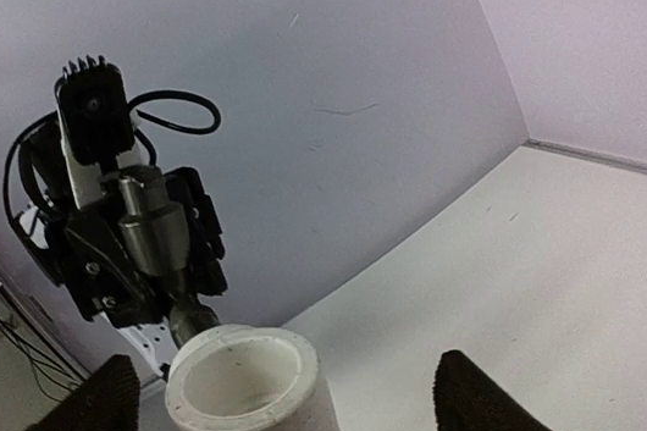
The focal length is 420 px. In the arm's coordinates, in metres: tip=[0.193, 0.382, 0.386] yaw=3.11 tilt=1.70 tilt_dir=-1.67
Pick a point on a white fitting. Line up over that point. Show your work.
White fitting: pixel (245, 388)
Where the gripper would land: (322, 406)
Offset right in the picture ≈ -0.022 m
Offset up in the picture ≈ 0.011 m
Picture right, in the arm's axes = (cos(yaw), sin(yaw)) = (cos(3.11), sin(3.11)) = (-1.000, 0.032)
Picture up, in the arm's axes = (-sin(yaw), cos(yaw)) = (-0.032, -1.000)
Move = offset right × picture right + offset up × picture up = -0.022 × (-1.000, 0.032) + 0.011 × (-0.032, -1.000) = (0.022, -0.012) m
Target = tip + move = (0.193, 0.382) + (0.022, -0.012) = (0.215, 0.370) m
Distance to move = √(0.022² + (-0.012)²) = 0.025 m
Already lined up (within 0.02 m)? 0.025 ≥ 0.02, so no
